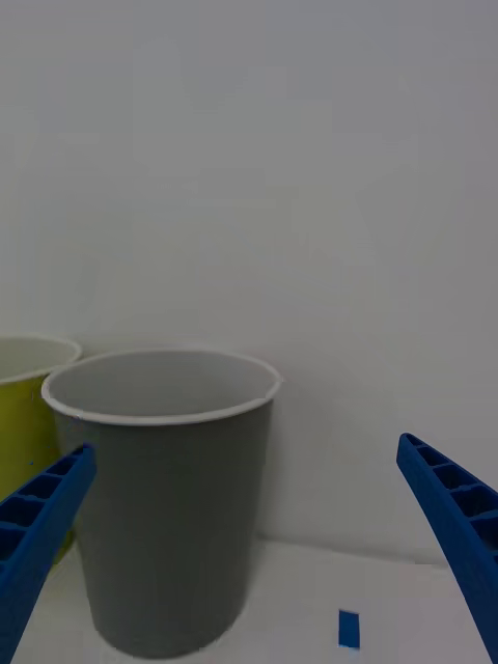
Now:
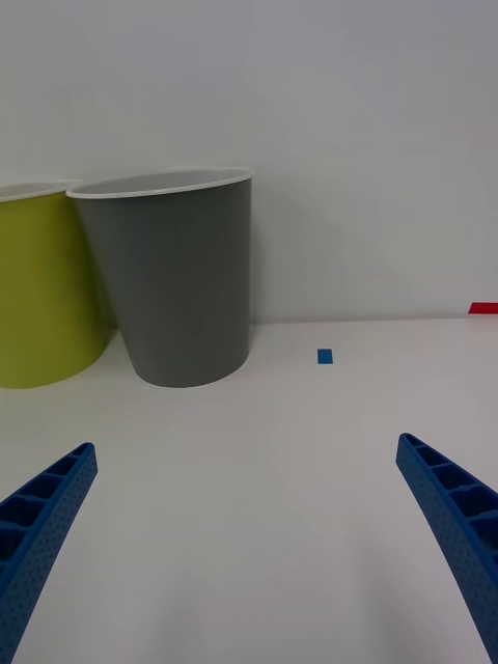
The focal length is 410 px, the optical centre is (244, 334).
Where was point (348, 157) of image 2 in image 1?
[396, 365]
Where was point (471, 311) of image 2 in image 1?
out of view
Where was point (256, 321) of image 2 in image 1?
[263, 536]
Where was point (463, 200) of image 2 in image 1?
out of view
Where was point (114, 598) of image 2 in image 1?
out of view
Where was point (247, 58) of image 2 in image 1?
[289, 248]
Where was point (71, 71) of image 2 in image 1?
[97, 236]
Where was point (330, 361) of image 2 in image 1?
[356, 642]
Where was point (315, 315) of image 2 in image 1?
[339, 542]
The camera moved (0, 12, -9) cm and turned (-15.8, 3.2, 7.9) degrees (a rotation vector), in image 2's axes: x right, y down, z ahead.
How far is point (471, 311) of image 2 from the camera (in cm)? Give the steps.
Match in image 1: out of view, so can't triangulate
Estimated depth ≈ 60.2 cm
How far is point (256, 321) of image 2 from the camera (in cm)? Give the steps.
Match in image 1: (263, 536)
Lens distortion: small
Corrected for the turn = (263, 536) rotated by (15.8, -3.2, -7.9) degrees = (257, 407)
Parallax in y = 407 - 321 = 86 px
Pixels from centre = 407 - 334 = 73 px
Depth = (focal length · move down - pixels from centre · move ahead) / parallax = (410 · 12 - 73 · (-9)) / 86 = (4920 - (-657)) / 86 = 5577 / 86 = 64.8 cm
